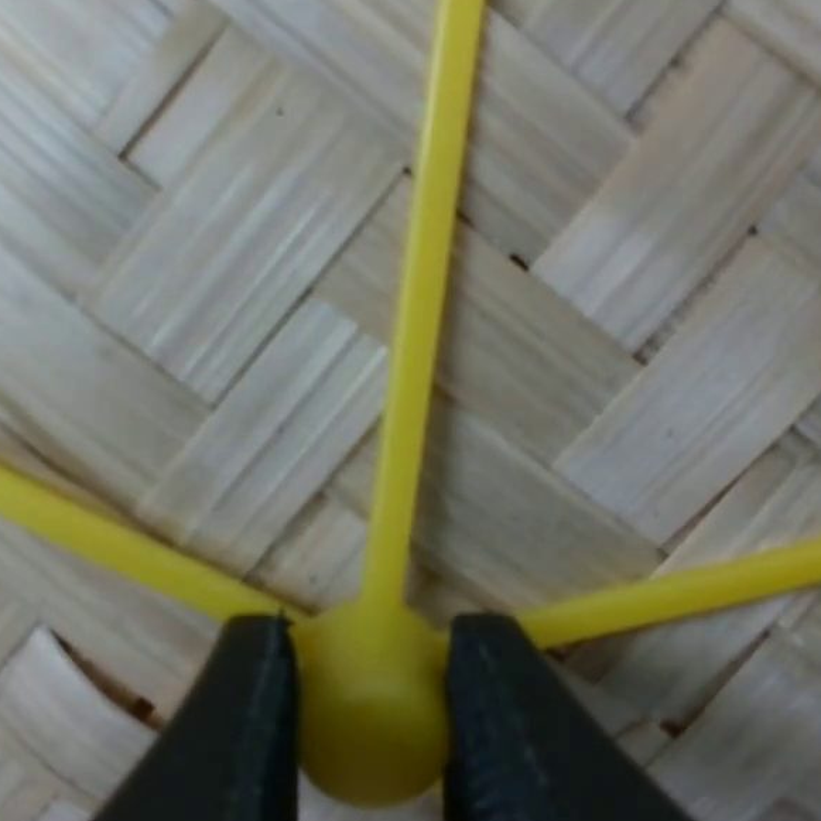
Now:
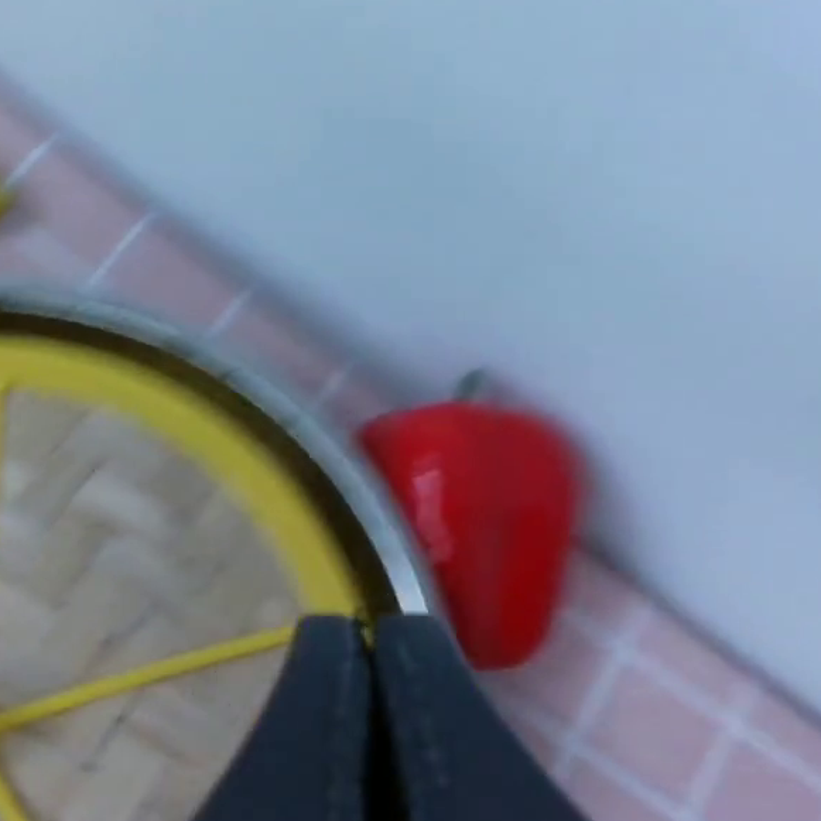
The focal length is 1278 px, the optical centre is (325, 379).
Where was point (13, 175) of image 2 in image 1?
out of view
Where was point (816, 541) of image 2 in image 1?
out of view
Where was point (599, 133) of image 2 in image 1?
out of view
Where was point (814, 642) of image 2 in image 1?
out of view
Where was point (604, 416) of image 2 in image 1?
out of view
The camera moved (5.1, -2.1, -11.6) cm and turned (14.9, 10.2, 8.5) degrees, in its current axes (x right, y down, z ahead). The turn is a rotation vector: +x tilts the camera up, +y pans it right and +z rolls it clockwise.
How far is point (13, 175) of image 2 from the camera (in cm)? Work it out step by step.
Same point in image 1: out of view, so can't triangulate
Estimated depth ~ 48.6 cm
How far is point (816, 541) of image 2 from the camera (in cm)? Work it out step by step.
Same point in image 1: out of view, so can't triangulate
Estimated depth ~ 39.9 cm
